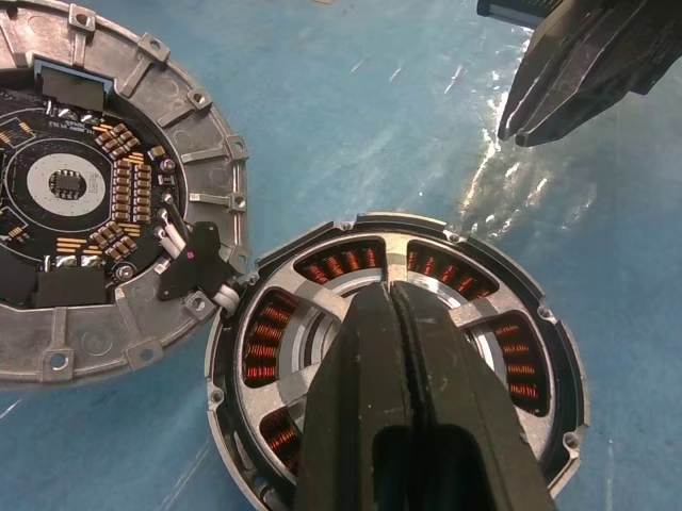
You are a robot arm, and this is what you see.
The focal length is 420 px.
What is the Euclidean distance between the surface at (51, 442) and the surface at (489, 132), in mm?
Around 224 millimetres
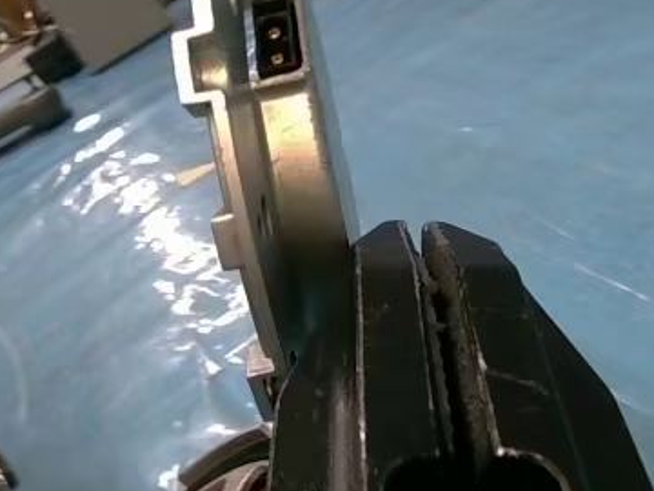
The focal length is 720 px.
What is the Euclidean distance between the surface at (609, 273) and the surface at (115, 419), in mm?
Around 166 millimetres
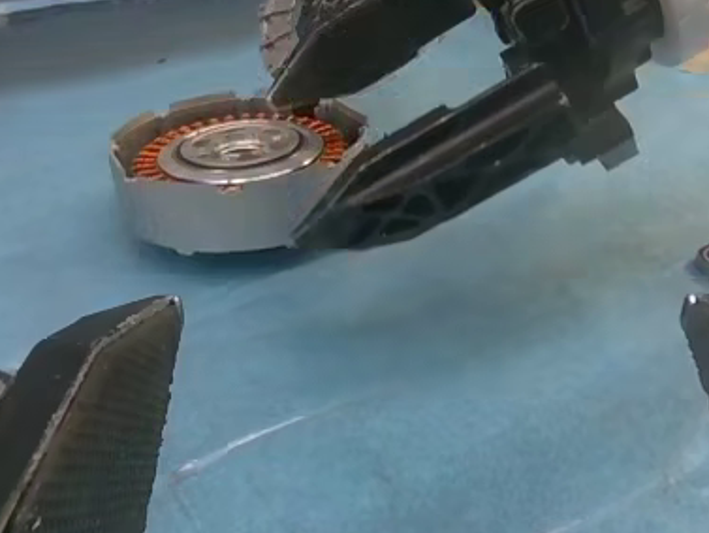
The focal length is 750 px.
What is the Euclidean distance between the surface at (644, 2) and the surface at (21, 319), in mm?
Around 197 millimetres
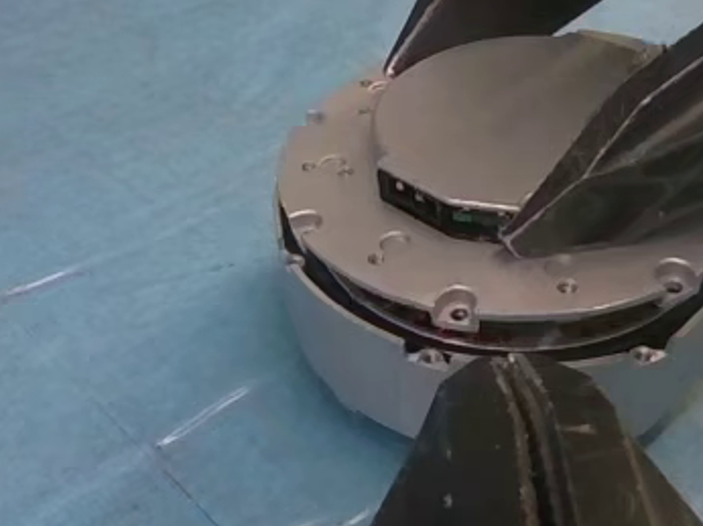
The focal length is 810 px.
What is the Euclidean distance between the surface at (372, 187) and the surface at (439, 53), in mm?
Around 36 millimetres
